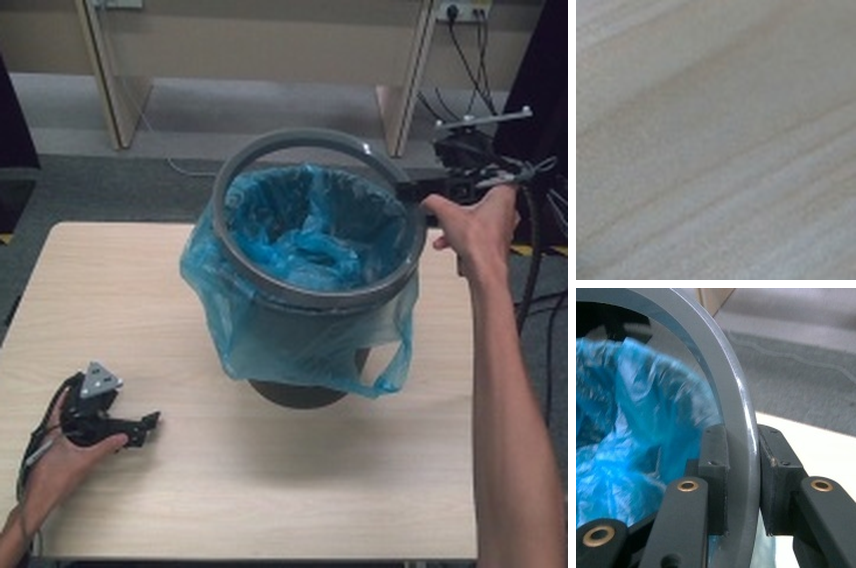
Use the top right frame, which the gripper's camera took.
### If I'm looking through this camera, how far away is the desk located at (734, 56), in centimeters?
approximately 13.2 cm

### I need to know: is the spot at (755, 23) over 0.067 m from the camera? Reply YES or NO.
YES

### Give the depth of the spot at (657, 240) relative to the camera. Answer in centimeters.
approximately 10.9 cm

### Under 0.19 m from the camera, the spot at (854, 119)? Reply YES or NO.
YES

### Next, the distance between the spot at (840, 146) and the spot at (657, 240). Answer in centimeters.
approximately 4.1 cm

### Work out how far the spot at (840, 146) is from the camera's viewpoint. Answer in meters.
approximately 0.119 m

